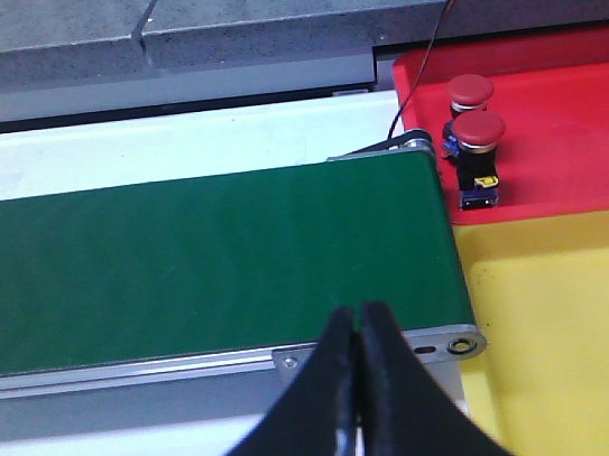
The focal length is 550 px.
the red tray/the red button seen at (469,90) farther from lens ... the red tray
